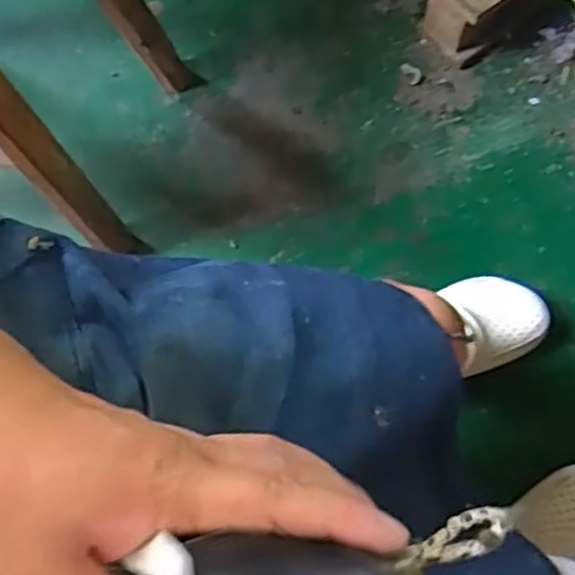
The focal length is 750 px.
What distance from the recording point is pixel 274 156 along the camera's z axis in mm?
1072

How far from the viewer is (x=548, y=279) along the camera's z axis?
1.005 meters

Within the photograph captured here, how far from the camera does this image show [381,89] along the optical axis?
1104 mm

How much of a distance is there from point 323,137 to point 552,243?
34.6 cm

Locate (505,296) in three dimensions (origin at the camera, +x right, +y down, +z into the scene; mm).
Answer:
(271, 11, 943)

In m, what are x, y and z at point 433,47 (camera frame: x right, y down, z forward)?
(0.215, -0.355, 1.107)

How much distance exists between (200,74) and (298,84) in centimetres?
15.0

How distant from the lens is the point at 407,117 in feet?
3.553

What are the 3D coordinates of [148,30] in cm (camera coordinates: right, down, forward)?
(-18.7, -34.4, 99.1)

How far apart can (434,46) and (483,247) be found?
319mm

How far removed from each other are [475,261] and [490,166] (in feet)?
0.488

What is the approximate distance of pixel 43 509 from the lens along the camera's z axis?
24.4cm

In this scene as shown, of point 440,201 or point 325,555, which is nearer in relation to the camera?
point 325,555

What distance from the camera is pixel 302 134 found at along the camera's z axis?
1.077 meters

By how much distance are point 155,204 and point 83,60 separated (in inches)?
10.75

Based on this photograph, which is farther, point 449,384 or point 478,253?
point 478,253

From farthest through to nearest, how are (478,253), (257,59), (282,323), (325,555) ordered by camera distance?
(257,59), (478,253), (282,323), (325,555)

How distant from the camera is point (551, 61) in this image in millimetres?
1099

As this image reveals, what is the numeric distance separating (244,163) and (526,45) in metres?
0.453

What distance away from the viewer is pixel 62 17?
1.103 meters

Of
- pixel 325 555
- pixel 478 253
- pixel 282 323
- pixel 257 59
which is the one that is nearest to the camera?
pixel 325 555

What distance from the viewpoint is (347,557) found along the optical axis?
0.246 m
